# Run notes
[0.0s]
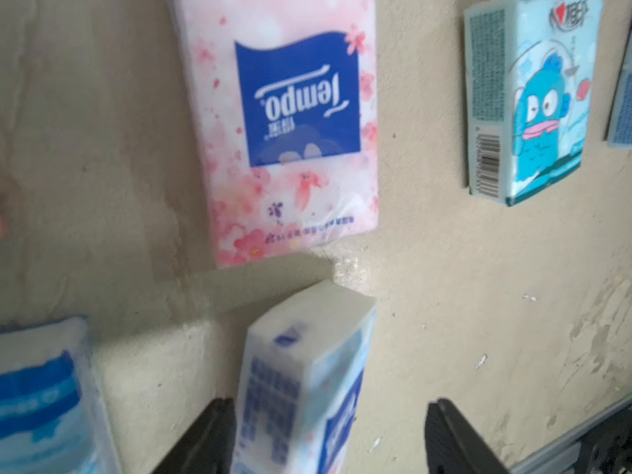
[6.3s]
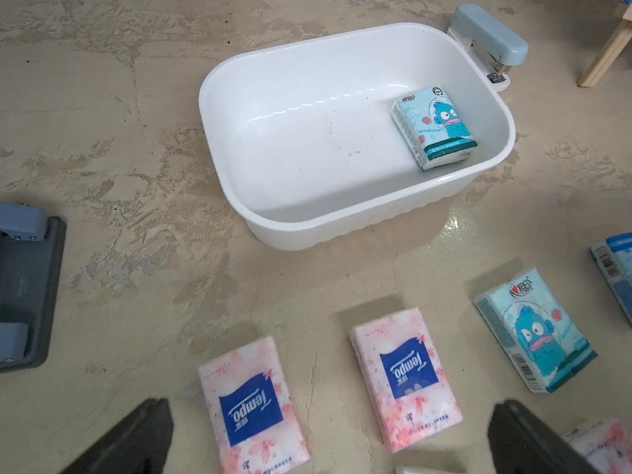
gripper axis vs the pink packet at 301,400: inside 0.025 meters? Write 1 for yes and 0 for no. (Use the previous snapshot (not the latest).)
1
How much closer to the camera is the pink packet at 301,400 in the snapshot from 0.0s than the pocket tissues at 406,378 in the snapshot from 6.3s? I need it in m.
0.126 meters
